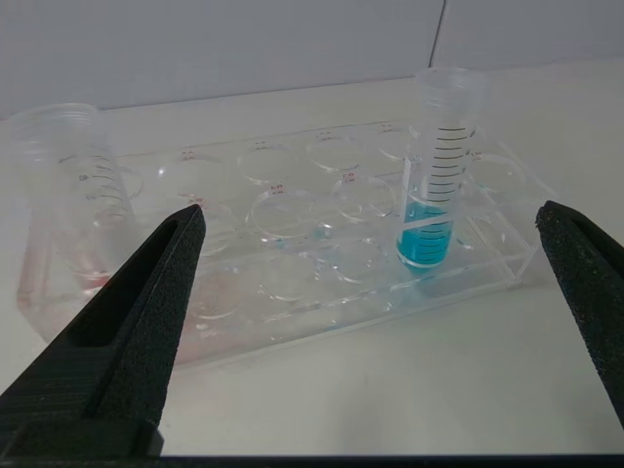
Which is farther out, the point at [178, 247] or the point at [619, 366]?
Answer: The point at [178, 247] is farther.
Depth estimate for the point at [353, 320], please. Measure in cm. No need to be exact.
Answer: The depth is 24 centimeters.
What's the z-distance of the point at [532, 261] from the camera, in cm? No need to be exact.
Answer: Roughly 27 centimeters from the viewpoint.
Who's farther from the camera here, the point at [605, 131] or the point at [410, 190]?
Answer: The point at [605, 131] is the farther one.
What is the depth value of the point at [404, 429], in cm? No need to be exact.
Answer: I'd estimate 20 centimeters.
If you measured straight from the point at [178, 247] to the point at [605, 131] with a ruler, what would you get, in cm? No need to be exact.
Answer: I'd say 44 centimeters.
